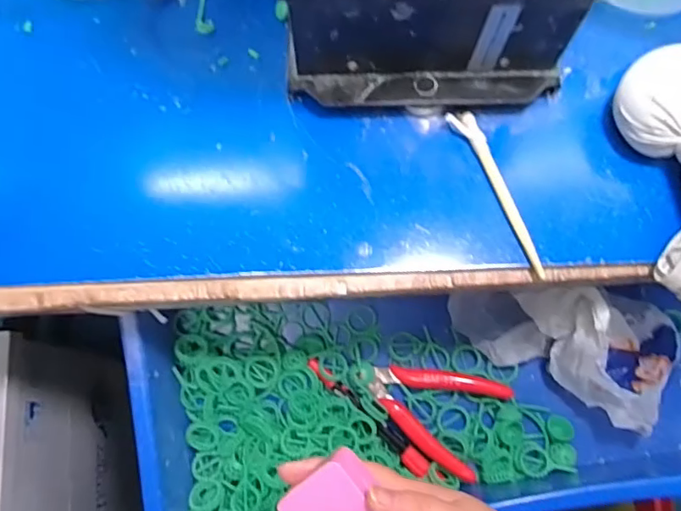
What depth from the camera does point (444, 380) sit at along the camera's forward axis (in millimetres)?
407

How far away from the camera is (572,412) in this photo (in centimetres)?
41.1

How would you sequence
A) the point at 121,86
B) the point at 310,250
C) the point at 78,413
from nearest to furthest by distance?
the point at 310,250 → the point at 121,86 → the point at 78,413

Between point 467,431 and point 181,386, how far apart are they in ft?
0.723

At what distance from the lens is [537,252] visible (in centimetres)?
29.5

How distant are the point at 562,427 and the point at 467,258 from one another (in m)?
0.196

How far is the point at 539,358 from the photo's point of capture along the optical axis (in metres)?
0.417

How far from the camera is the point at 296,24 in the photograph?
0.272m

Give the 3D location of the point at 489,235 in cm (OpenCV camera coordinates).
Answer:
(8.4, -1.1, 29.8)

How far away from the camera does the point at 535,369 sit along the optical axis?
416 mm

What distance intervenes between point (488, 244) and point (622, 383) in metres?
0.162

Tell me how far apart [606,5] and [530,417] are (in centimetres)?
29.2

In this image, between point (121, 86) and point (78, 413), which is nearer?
point (121, 86)

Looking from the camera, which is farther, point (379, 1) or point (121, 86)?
point (121, 86)

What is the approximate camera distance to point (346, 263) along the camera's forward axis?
295 mm

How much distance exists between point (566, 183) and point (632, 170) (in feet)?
0.125

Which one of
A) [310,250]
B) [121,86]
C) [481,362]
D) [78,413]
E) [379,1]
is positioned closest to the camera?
[379,1]

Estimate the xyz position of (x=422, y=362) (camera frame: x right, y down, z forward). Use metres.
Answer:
(0.064, 0.084, 0.415)

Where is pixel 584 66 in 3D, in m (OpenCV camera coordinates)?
(0.149, -0.115, 0.330)

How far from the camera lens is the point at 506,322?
1.340 ft

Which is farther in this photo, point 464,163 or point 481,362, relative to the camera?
point 481,362

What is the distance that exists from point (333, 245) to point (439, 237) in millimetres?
60

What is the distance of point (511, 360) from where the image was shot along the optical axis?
405 millimetres
